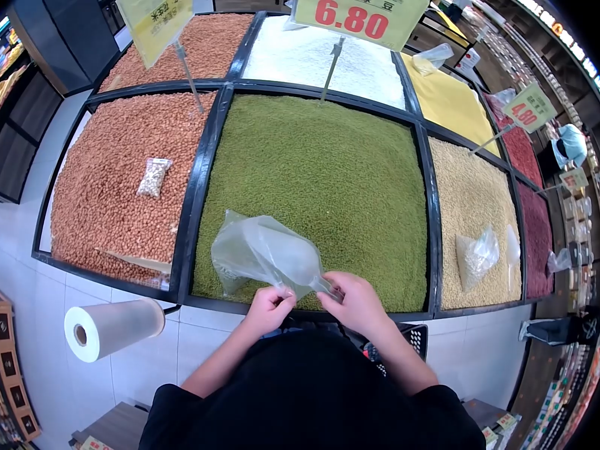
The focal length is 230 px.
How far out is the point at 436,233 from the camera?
697 mm

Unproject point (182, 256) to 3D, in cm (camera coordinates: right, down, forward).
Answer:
(-32.1, 8.5, 57.1)

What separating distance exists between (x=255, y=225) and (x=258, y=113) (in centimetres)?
52.7

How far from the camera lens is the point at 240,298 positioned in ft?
1.93

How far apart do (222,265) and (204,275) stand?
3.50 inches

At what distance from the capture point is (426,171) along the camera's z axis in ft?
2.48

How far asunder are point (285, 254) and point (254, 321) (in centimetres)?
14.2

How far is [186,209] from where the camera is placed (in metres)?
0.61

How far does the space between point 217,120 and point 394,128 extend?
0.67 meters

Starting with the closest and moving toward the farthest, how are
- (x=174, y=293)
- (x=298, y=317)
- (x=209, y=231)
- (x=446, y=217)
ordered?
(x=174, y=293)
(x=209, y=231)
(x=298, y=317)
(x=446, y=217)

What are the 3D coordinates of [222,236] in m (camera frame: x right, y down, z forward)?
(-0.185, 0.027, 0.533)

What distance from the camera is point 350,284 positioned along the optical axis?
0.38 m

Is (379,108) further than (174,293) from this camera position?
Yes

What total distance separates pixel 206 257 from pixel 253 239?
0.27 m

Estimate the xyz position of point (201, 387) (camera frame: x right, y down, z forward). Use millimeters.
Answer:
(-180, 307, 326)

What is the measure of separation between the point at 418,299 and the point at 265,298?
1.730 feet

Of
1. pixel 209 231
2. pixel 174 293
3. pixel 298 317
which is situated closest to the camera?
pixel 174 293

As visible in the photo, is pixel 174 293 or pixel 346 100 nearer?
pixel 174 293

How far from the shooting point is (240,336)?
0.39 meters

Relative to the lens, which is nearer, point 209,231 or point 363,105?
point 209,231

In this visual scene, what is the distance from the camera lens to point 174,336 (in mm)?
1174

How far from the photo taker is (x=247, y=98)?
754 millimetres

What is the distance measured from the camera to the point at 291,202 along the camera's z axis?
24.57 inches
